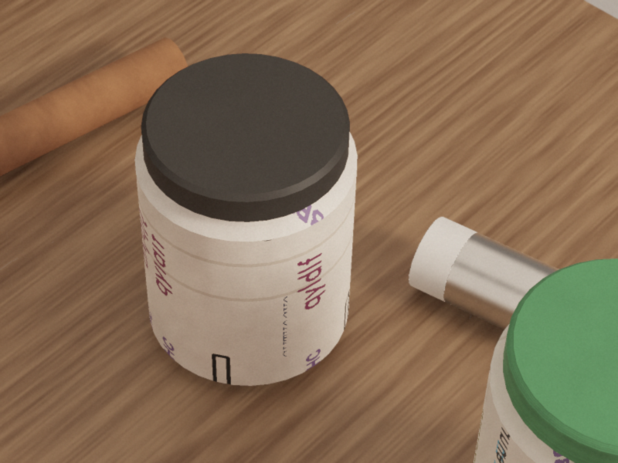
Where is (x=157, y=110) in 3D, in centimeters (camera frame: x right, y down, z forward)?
(-5.7, -4.6, 60.0)

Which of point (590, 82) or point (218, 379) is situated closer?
point (218, 379)

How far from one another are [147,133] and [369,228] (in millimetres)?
158

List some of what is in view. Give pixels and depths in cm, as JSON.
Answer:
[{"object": "battery", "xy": [474, 272], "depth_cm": 66.4}]

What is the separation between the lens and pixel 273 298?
24.10 inches

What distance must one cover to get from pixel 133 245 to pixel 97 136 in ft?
0.23

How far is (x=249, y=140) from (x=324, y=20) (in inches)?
9.21

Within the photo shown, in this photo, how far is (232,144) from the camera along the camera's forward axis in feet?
1.93

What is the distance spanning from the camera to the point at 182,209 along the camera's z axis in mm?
589

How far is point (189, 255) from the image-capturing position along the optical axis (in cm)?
59.8

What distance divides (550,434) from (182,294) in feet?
0.60

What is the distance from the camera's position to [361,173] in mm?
741

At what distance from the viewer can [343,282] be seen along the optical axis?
2.108 feet

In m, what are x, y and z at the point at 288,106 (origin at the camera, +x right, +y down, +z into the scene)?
(-0.008, -0.048, 0.603)

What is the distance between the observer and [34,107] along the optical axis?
730 mm

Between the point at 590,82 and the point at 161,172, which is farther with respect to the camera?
the point at 590,82

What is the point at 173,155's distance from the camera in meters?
0.58

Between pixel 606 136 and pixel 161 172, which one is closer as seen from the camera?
pixel 161 172
